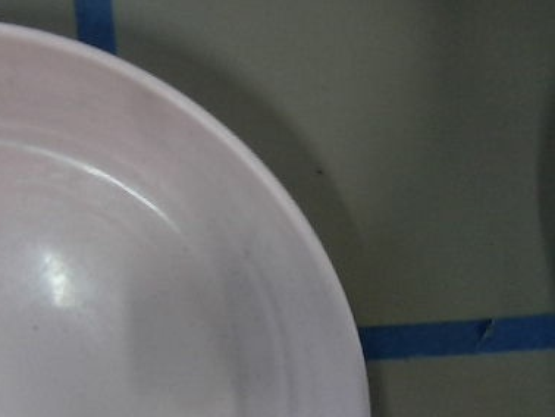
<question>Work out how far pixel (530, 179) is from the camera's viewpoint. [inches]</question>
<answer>6.9</answer>
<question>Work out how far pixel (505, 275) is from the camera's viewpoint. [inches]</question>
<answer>7.1</answer>
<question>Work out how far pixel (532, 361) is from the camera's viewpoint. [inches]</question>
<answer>7.2</answer>
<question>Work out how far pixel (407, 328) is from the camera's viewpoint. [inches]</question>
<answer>7.2</answer>
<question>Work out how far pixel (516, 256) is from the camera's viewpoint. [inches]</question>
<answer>7.0</answer>
